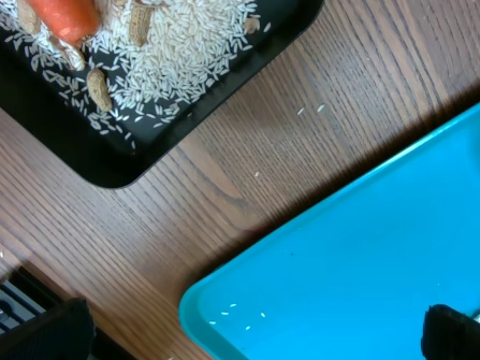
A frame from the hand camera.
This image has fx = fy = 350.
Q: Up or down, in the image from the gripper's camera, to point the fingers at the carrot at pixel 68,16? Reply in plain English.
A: In the wrist camera frame, the gripper points at the carrot at pixel 68,16 by going up.
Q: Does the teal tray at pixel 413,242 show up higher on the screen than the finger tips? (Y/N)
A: Y.
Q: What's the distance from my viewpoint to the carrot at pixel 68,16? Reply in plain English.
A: Seen from the camera, the carrot at pixel 68,16 lies at a depth of 7 in.
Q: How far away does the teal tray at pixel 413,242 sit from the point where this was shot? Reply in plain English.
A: The estimated depth of the teal tray at pixel 413,242 from the camera is 11 in.
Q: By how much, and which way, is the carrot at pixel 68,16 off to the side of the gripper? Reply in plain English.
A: Laterally, the carrot at pixel 68,16 lies away from the gripper tips by 4 in to the left.
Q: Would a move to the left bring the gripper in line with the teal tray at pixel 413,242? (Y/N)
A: N.
